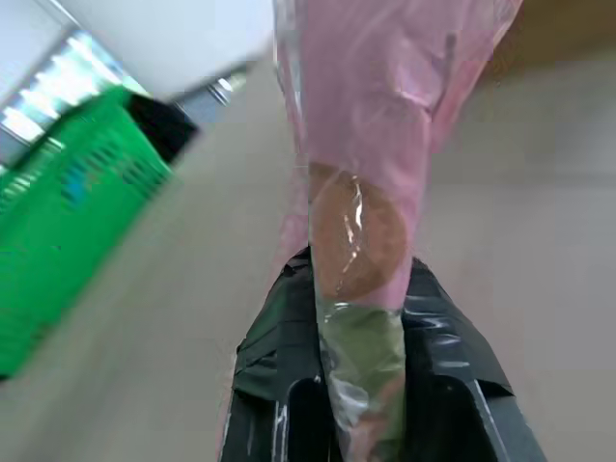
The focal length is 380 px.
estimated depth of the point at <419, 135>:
5.4 centimeters
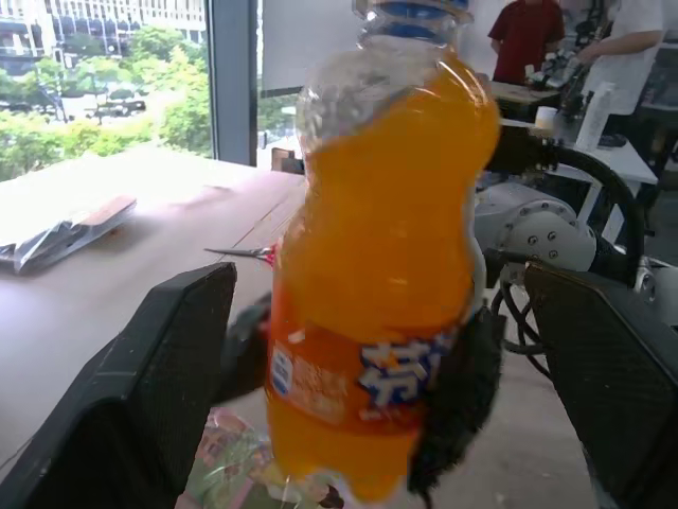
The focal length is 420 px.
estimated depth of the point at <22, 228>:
55.2 centimeters
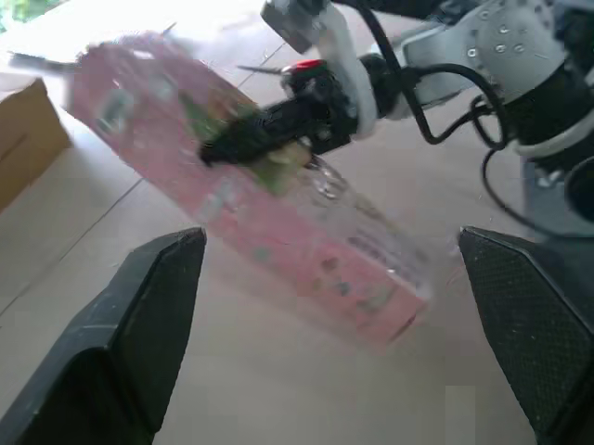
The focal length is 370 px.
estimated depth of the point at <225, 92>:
23.5 centimeters
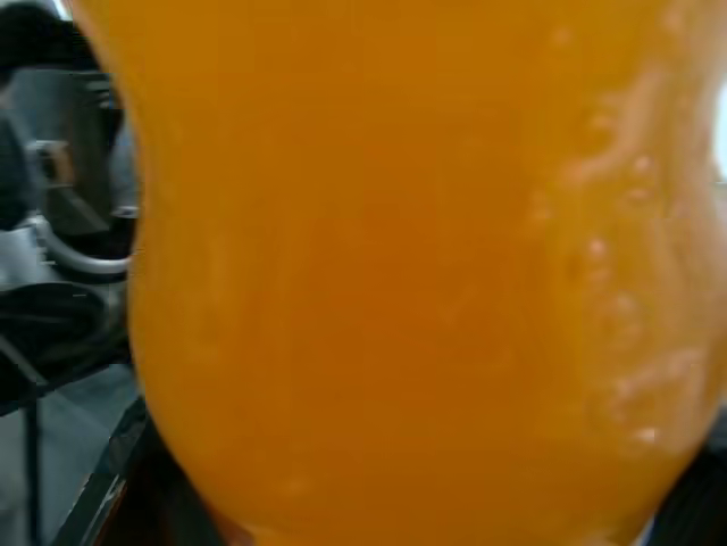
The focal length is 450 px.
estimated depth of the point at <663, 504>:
6.3 centimeters
